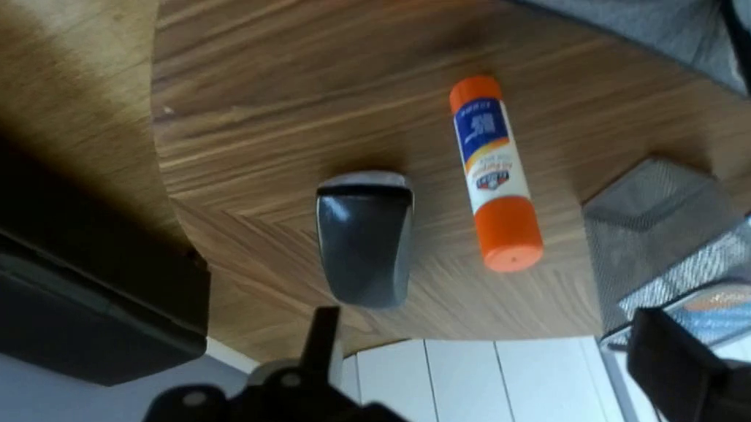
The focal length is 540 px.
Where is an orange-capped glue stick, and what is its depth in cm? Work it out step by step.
Position in the image: (501, 201)
Endpoints: (466, 181), (521, 167)
Size in the image = √((521 − 466)² + (181 − 167)²) = 57 px
Actual size ≈ 2.7 cm
Depth = focal length × actual size ÷ size in the image = 540 × 2.7 ÷ 57 = 25.6 cm
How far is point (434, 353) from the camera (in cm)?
318.3
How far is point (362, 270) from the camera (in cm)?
39.7
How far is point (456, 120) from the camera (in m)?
0.282
